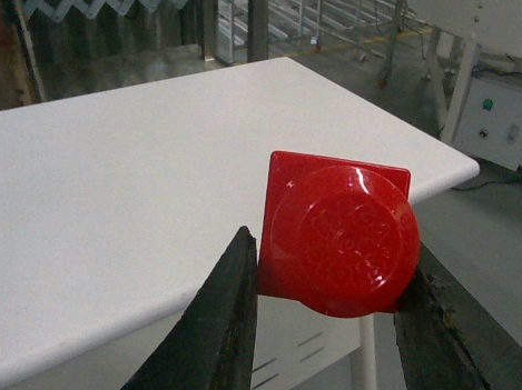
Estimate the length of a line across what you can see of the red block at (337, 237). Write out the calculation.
True span: about 2.9 cm
Endpoints: (264, 229), (418, 246)
Span in pixels = sqrt((418 - 264)^2 + (246 - 229)^2) = 155 px
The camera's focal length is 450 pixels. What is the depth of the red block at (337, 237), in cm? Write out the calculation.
Distance from the camera = focal length * true span / span in pixels = 450 * 2.9 / 155 = 8.4 cm
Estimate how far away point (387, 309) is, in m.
0.084
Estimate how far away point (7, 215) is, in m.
0.492
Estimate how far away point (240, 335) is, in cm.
6.9
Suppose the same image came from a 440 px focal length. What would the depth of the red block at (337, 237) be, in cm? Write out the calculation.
Distance from the camera = focal length * true span / span in pixels = 440 * 2.9 / 155 = 8.2 cm
